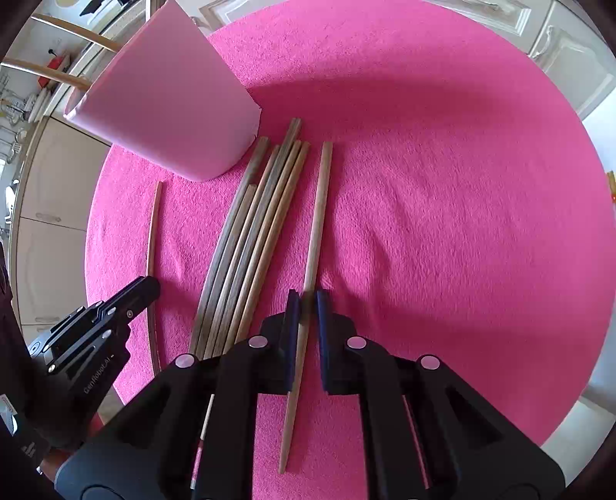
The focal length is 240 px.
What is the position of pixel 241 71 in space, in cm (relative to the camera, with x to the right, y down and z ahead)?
(-5.9, -14.3, 16.1)

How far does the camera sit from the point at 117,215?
17.7 centimetres

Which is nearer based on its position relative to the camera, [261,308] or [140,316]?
[261,308]

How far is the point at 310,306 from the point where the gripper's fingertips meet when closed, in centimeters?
0.7

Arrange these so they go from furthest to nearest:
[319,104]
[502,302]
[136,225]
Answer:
[136,225]
[319,104]
[502,302]

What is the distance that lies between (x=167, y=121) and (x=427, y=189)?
13.9 cm

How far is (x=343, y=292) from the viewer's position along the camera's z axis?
121mm

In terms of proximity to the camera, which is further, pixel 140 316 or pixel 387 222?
pixel 140 316

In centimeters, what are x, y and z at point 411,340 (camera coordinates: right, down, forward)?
(5.5, 5.5, 11.0)

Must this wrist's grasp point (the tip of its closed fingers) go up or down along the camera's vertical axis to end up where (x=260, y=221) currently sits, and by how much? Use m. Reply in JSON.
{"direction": "up", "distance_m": 0.046}

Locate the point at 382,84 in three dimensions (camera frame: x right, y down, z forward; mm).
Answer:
(50, -104, 131)

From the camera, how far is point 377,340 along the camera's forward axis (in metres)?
0.114

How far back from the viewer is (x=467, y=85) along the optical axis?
11.6 centimetres

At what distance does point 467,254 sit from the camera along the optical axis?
10.8 centimetres

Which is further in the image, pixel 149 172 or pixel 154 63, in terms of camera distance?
pixel 149 172

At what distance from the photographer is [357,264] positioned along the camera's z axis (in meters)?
0.122

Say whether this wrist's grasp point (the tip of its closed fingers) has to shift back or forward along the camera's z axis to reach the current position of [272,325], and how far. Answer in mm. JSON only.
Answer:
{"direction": "back", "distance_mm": 42}

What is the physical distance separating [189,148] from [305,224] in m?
0.079

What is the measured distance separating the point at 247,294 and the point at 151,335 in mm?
102

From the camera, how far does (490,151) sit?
0.109m

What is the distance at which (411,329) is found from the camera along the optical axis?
0.110 metres

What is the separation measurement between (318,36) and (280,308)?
0.706ft

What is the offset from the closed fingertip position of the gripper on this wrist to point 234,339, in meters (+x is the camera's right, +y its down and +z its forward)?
(-0.047, 0.026, 0.000)

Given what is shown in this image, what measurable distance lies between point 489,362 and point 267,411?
141mm

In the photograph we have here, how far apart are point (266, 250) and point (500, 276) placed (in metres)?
0.137

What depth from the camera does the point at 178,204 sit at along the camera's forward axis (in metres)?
0.156

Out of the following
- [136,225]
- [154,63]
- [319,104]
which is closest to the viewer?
[154,63]
